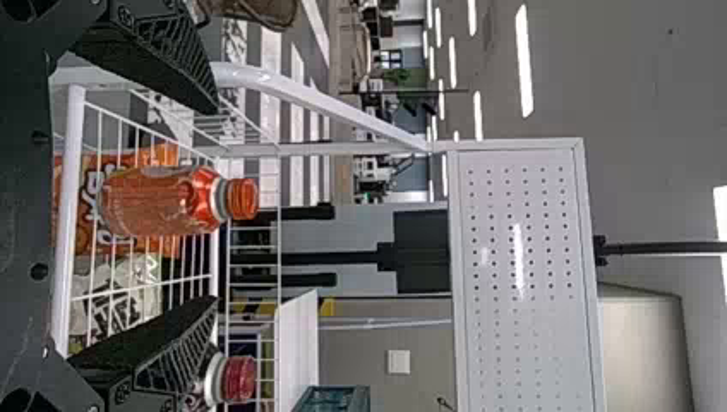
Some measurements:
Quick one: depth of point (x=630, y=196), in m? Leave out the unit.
2.31
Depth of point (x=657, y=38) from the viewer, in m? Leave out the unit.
2.09
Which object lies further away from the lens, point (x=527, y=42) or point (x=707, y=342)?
point (x=527, y=42)
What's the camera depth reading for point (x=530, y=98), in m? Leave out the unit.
3.83
